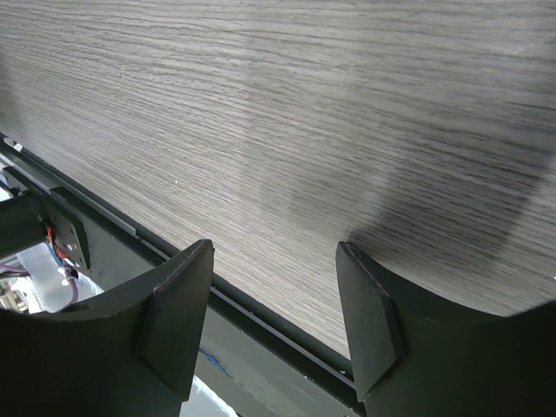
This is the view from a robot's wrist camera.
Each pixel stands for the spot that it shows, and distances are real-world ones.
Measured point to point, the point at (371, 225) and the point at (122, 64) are 0.172 m apart.
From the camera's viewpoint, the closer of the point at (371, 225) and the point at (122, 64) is the point at (371, 225).
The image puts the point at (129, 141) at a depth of 0.231 m.
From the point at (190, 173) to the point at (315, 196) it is 0.087 m.
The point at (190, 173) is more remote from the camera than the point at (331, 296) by 0.034 m.
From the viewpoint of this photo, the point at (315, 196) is 0.148 m away.
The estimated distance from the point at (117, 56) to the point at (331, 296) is 0.184 m.
